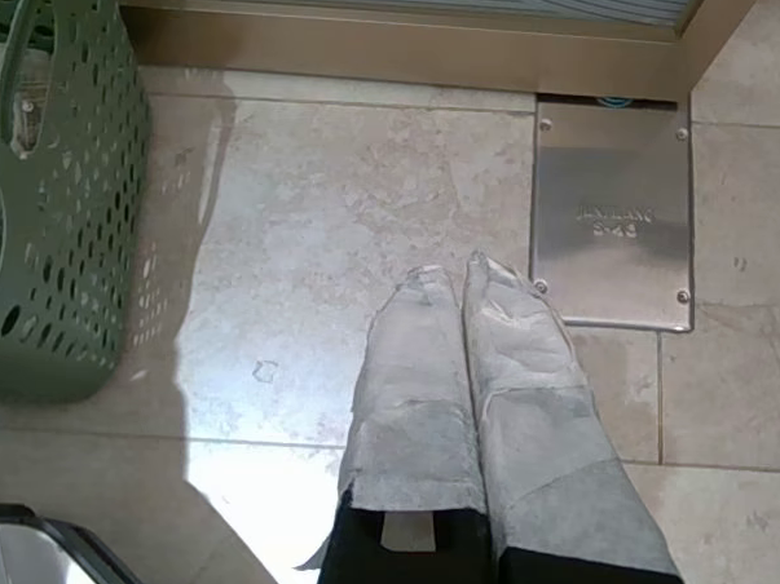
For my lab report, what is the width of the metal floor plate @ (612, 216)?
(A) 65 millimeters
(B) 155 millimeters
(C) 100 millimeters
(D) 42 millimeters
(B) 155 millimeters
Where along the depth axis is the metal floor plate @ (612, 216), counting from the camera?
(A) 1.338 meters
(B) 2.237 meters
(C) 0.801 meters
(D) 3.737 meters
(C) 0.801 meters
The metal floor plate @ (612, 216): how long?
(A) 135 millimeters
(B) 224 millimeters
(B) 224 millimeters
